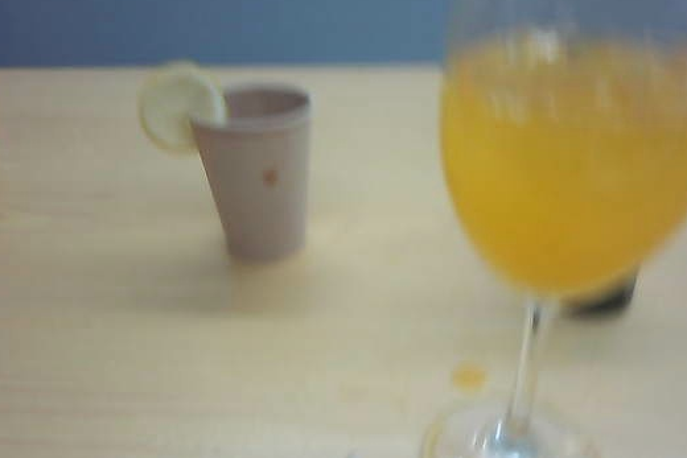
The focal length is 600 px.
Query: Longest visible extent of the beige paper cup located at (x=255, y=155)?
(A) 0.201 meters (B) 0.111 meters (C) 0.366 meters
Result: B
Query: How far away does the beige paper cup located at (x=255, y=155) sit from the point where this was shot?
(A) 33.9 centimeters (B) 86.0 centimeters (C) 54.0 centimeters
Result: A
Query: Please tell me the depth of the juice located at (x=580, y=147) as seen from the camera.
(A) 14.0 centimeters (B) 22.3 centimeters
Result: A
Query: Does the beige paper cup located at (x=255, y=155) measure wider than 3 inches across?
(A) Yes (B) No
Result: B
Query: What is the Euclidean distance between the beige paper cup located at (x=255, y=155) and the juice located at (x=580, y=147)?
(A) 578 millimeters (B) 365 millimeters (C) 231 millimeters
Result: C
